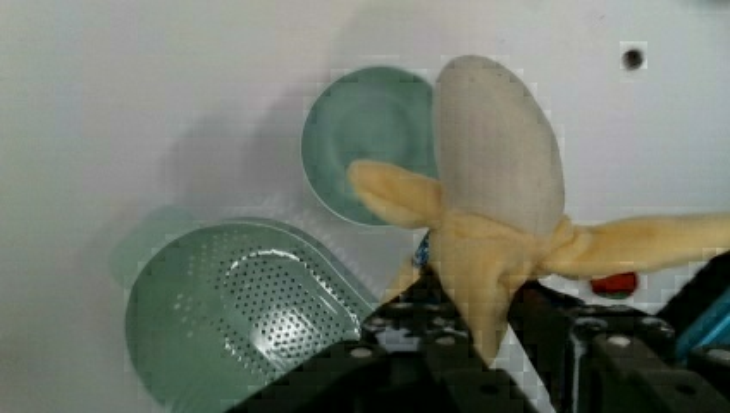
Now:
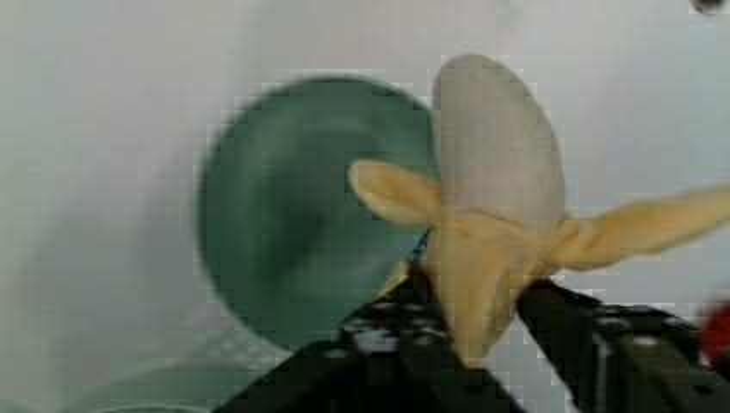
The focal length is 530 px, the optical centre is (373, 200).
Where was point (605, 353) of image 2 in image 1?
on the gripper
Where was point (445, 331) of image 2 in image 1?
on the gripper
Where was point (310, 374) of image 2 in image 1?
on the gripper
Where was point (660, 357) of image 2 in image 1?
on the gripper
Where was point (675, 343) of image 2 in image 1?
on the gripper
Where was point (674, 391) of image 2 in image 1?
on the gripper
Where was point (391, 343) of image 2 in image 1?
on the gripper
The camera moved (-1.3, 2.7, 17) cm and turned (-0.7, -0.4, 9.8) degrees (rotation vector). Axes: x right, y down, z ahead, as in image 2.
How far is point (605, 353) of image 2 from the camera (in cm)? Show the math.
Match in image 1: it moves with the camera, so can't triangulate
Depth by eye ≈ 12.2 cm
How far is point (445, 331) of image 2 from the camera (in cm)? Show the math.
Match in image 1: it moves with the camera, so can't triangulate
Depth by eye ≈ 12.2 cm
